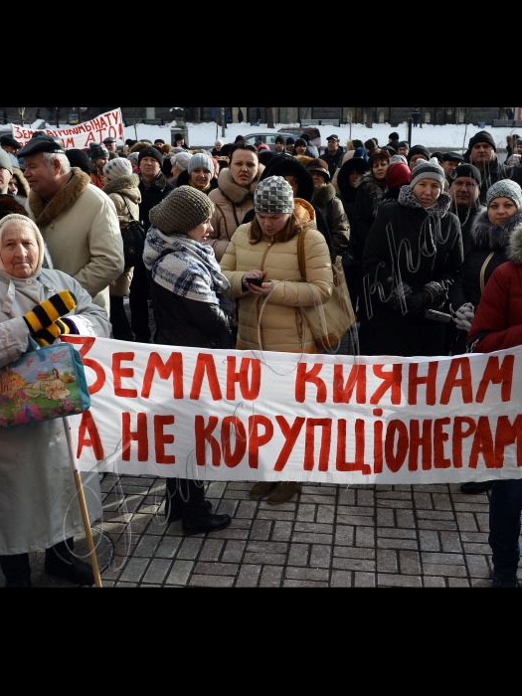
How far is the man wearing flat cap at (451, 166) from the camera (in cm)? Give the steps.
Edges: (462, 154), (447, 179)
Actual span ≈ 33.6 cm
Span in the image = √((462 − 447)² + (179 − 154)²) = 29 px
Focal length ≈ 690 px
Depth = focal length × actual span ÷ span in the image = 690 × 33.6 ÷ 29 = 799.4 cm
